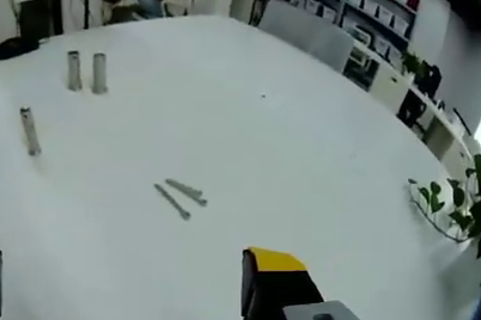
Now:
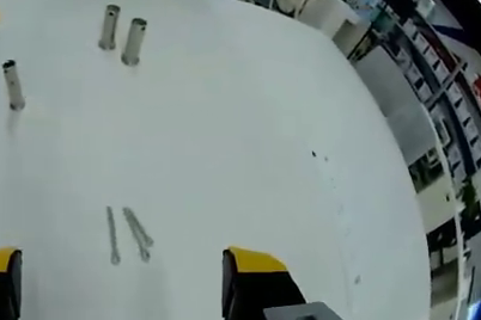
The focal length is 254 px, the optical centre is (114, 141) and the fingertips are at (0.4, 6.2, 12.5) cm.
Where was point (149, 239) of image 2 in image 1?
[198, 192]
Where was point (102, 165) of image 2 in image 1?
[130, 162]
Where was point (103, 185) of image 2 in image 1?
[141, 174]
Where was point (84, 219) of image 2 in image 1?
[144, 201]
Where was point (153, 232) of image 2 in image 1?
[197, 186]
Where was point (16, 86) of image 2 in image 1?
[34, 130]
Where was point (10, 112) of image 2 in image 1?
[31, 158]
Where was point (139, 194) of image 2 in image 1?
[172, 167]
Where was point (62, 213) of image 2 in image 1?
[125, 205]
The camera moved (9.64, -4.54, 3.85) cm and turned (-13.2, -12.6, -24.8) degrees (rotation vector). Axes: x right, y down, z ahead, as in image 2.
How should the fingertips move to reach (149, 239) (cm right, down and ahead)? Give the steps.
In image 1: (198, 192)
Lens distortion: small
Corrected for the turn = (198, 192) rotated by (13.2, 12.6, 24.8) degrees = (240, 181)
Parallax in x = 240 − 149 = 91 px
Pixels from centre = 240 − 114 = 126 px
Depth = (focal length × move right − pixels from centre × move ahead) / parallax = (254 × 9.64 − 126 × 3.85) / 91 = (2448.56 − 485.1) / 91 = 1963.46 / 91 = 21.6 cm
Right of the camera ≈ 3.1 cm
Down from the camera ≈ 8.8 cm
From the fingertips = (right, down, depth) − fingertips = (3.1, 8.8, 21.6) − (0.4, 6.2, 12.5) = (2.7, 2.6, 9.1) cm
Would closing now pinch that exact spot? no
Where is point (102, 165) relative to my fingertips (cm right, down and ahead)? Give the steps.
In image 1: (130, 162)
Lens distortion: small
Corrected for the turn = (130, 162) rotated by (13.2, 12.6, 24.8) degrees = (188, 122)
Parallax in x = 188 − 102 = 86 px
Pixels from centre = 188 − 114 = 74 px
Depth = (focal length × move right − pixels from centre × move ahead) / parallax = (254 × 9.64 − 74 × 3.85) / 86 = (2448.56 − 284.9) / 86 = 2163.66 / 86 = 25.2 cm
Right of the camera = (x − centre x) × depth / focal length = (102 − 114) × 25.2 / 254 = -1.2 cm
Down from the camera = (y − centre y) × depth / focal length = (165 − 141) × 25.2 / 254 = 2.4 cm
From the fingertips = (right, down, depth) − fingertips = (-1.2, 2.4, 25.2) − (0.4, 6.2, 12.5) = (-1.6, -3.8, 12.7) cm
Would closing now pinch that exact spot? no
